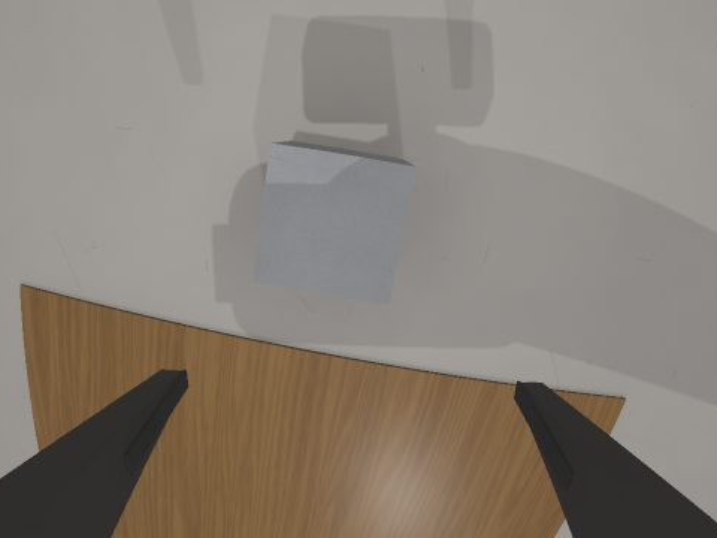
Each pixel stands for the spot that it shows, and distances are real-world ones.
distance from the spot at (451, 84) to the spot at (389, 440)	0.143 m.
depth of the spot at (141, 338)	0.183 m.
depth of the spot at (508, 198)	0.168 m.
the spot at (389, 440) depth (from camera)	0.195 m.
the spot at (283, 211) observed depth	0.131 m.
